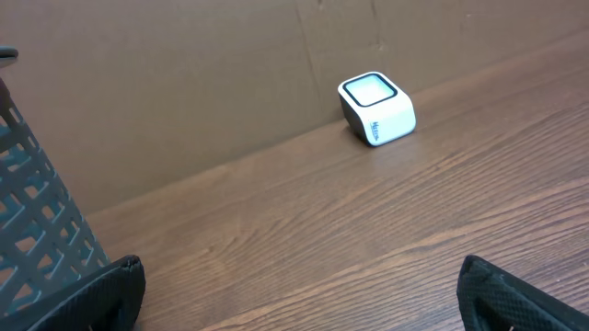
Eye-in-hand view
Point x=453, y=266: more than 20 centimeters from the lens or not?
yes

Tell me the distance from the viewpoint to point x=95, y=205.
63.8 centimeters

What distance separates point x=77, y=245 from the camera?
24.6 centimeters

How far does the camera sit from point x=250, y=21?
54.2 centimeters

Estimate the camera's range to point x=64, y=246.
22.8 centimeters

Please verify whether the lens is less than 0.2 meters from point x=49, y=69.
no

